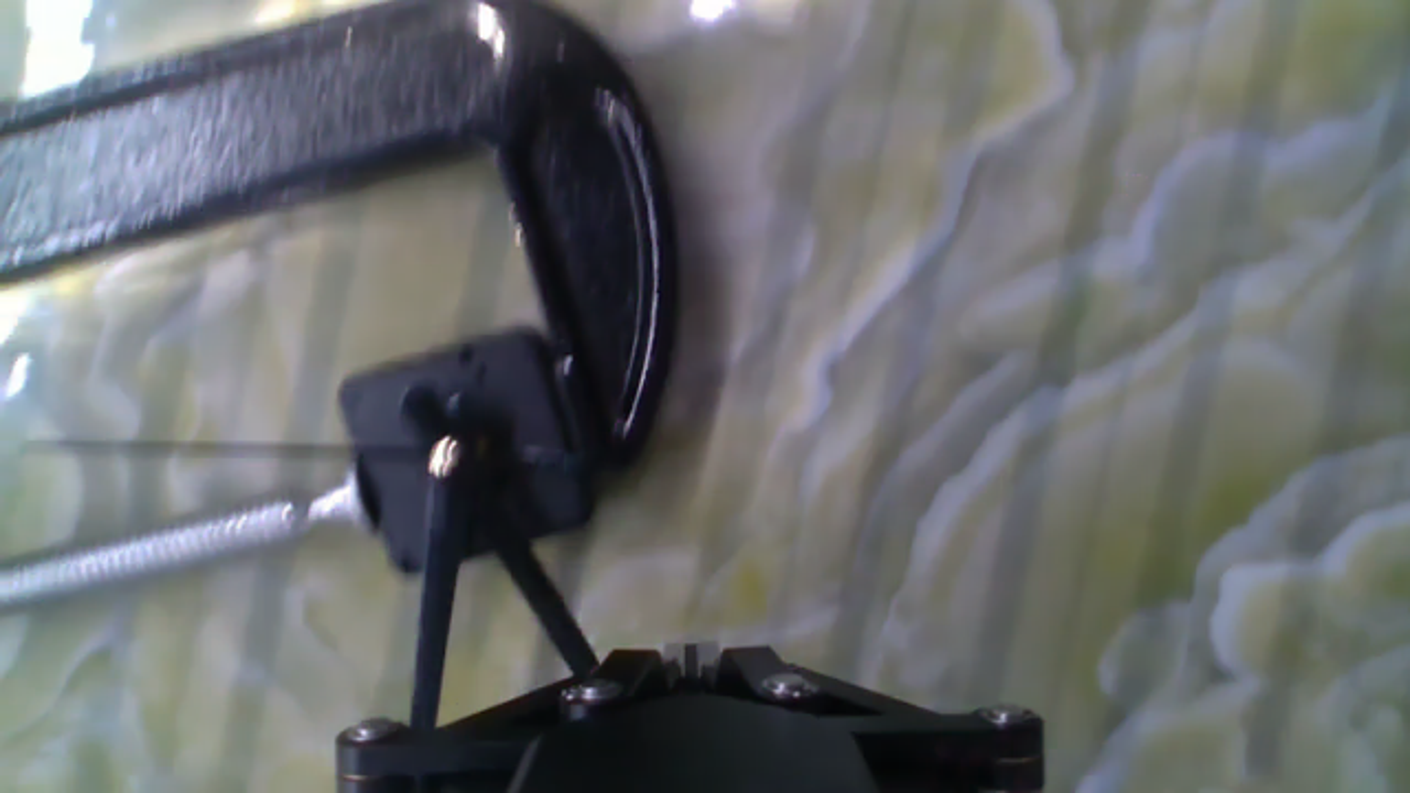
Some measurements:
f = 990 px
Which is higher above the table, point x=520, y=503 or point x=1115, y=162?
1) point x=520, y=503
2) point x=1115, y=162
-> 1
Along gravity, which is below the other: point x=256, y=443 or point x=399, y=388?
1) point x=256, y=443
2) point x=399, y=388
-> 1
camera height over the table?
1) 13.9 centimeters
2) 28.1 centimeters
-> 2
